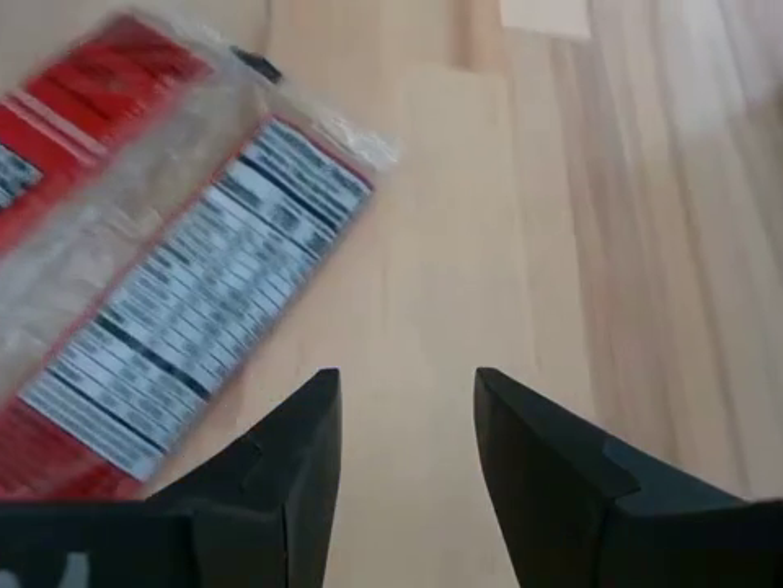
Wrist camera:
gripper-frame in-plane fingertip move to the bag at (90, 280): Left: 9 cm and up: 1 cm.
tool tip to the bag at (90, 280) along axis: 5 cm.
